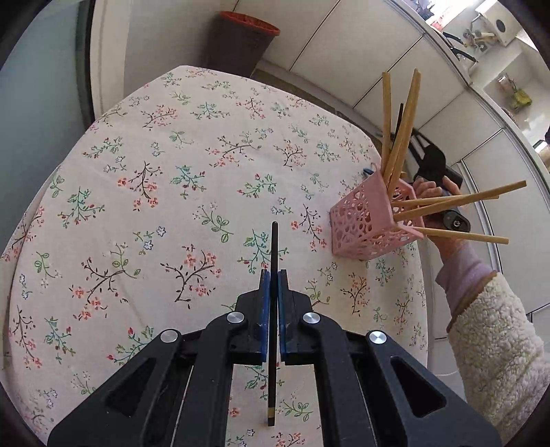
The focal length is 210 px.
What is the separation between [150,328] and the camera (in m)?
0.149

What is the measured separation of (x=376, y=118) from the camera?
3.361 ft

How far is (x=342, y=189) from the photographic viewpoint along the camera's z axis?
0.340 meters

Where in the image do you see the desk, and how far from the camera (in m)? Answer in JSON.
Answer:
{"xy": [172, 193], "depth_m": 0.211}

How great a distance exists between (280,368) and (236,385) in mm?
51

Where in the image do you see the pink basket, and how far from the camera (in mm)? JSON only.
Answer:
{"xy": [364, 220], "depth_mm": 222}

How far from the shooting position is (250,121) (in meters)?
0.307

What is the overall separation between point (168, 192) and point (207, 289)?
11.1 cm

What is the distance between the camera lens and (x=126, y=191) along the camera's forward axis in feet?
0.610

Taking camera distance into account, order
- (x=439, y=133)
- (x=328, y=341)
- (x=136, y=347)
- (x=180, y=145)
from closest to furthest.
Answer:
(x=328, y=341)
(x=136, y=347)
(x=180, y=145)
(x=439, y=133)

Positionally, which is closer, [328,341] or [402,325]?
[328,341]

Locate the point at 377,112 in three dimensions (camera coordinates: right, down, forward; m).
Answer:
(0.591, -0.643, 0.988)

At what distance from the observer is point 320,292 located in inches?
9.56

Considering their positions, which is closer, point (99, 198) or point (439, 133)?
point (99, 198)

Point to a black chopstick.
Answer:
(274, 248)

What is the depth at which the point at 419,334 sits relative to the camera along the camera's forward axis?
0.980 feet

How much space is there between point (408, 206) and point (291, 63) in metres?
1.033

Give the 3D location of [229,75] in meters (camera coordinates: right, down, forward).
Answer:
(-0.090, -0.298, 0.339)

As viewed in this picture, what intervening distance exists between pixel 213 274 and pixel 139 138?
19.7 cm

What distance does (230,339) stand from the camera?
69 mm
